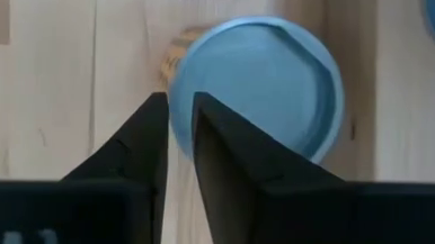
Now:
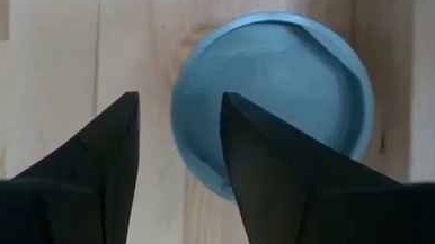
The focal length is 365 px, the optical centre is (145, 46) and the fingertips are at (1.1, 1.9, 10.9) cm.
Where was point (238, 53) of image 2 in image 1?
[227, 53]
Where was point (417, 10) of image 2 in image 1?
[380, 11]
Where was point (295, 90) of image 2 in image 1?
[280, 84]
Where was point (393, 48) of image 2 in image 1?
[360, 45]
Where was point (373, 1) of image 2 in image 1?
[343, 2]
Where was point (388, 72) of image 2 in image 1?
[356, 65]
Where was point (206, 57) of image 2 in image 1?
[199, 58]
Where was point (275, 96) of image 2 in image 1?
[259, 90]
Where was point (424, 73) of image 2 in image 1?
[386, 67]
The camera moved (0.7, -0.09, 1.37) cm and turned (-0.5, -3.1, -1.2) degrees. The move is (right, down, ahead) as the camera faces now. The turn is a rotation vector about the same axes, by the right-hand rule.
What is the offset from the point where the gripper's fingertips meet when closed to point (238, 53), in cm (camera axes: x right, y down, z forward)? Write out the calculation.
Match in image 1: (227, 53)
Lens distortion: small
With the camera's turn undone = (227, 53) rotated by (0.5, 3.1, 1.2) degrees = (248, 52)
Disparity in x = 248 - 238 = 10 px
Pixels from centre = 248 - 145 = 103 px
Depth = (focal length · move right - pixels from centre · move ahead) / disparity = (365 · 0.7 - 103 · 1.37) / 10 = (255.5 - 141.11) / 10 = 114.39 / 10 = 11.4 cm
Right of the camera = (x - centre x) · depth / focal length = (238 - 145) · 11.4 / 365 = 2.9 cm
Down from the camera = (y - centre y) · depth / focal length = (53 - 46) · 11.4 / 365 = 0.2 cm
From the fingertips = (right, down, depth) - fingertips = (2.9, 0.2, 11.4) - (1.1, 1.9, 10.9) = (1.8, -1.7, 0.5) cm
Between the fingers? maybe
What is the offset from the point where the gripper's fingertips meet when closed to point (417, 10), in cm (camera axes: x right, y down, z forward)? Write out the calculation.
Match in image 1: (380, 11)
Lens distortion: small
With the camera's turn undone = (380, 11) rotated by (0.5, 3.1, 1.2) degrees = (410, 12)
Disparity in x = 410 - 417 = -7 px, too small to triangulate
Depth by eye ≈ 12.6 cm
Right of the camera = (x - centre x) · depth / focal length = (417 - 145) · 12.6 / 365 = 9.4 cm
Down from the camera = (y - centre y) · depth / focal length = (10 - 46) · 12.6 / 365 = -1.2 cm
From the fingertips = (right, down, depth) - fingertips = (9.4, -1.2, 12.6) - (1.1, 1.9, 10.9) = (8.3, -3.1, 1.7) cm
Between the fingers? no
